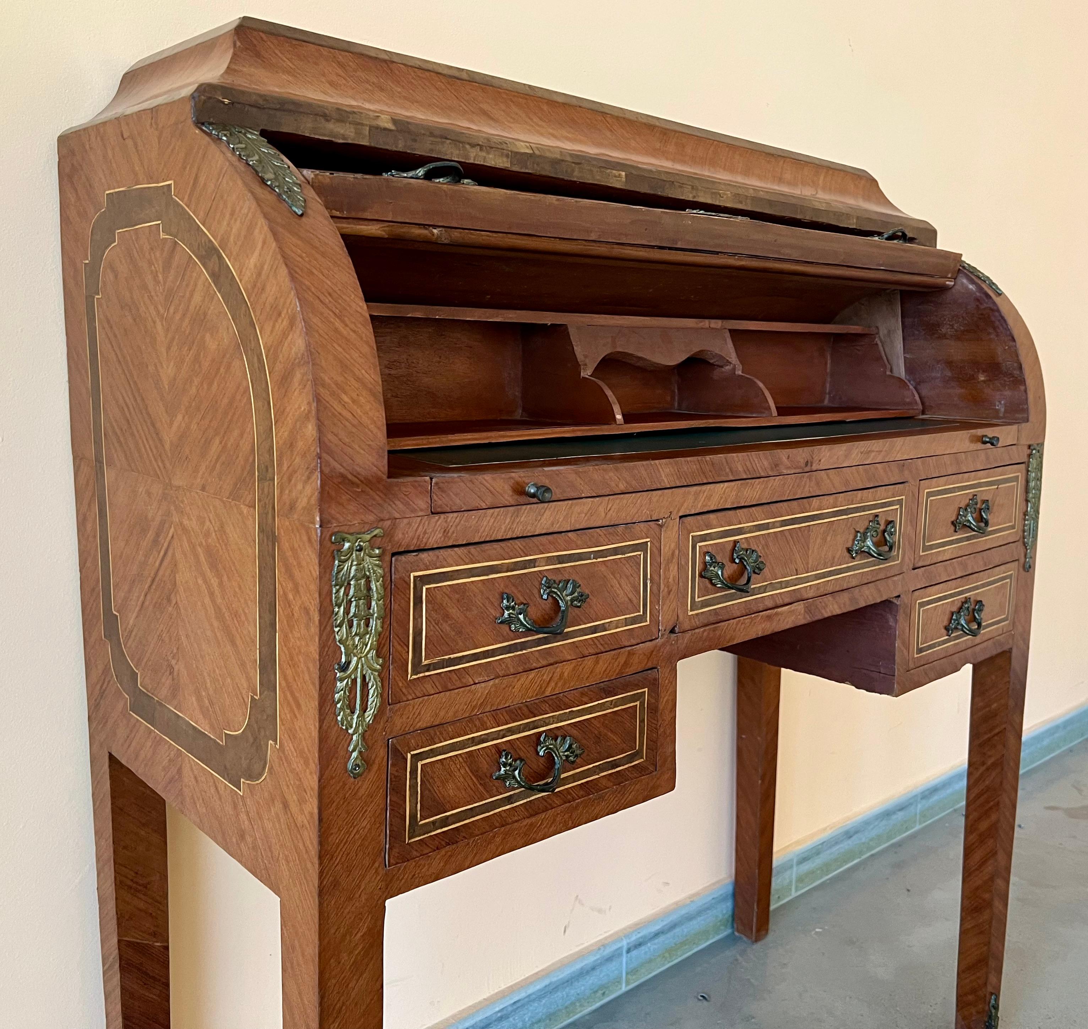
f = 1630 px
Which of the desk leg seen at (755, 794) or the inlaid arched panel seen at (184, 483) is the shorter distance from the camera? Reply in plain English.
The inlaid arched panel is closest.
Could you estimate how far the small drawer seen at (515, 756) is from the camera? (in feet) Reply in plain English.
I'd say 3.8 feet.
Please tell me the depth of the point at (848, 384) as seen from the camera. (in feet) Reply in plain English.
It's about 5.9 feet away.
